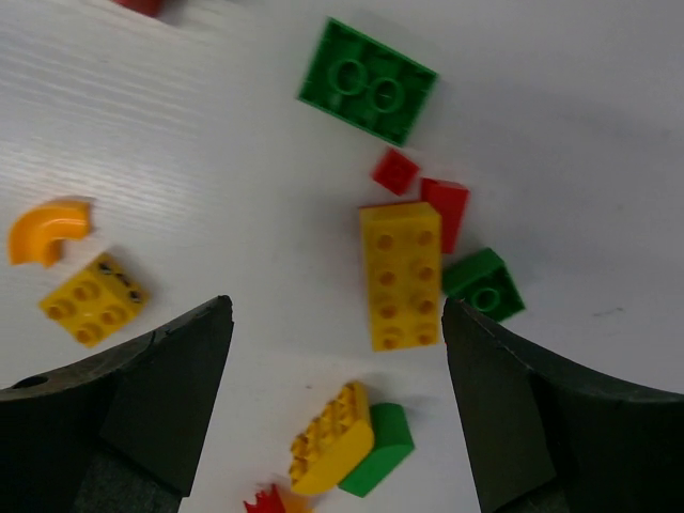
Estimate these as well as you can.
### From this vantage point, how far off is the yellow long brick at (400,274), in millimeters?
177

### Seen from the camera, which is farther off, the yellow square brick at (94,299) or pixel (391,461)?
pixel (391,461)

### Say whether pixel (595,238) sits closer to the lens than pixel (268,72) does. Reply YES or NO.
NO.

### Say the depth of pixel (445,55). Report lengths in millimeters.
180

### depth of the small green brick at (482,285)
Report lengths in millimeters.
204

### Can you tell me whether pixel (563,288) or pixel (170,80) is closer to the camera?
pixel (170,80)

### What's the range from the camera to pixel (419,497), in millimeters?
295

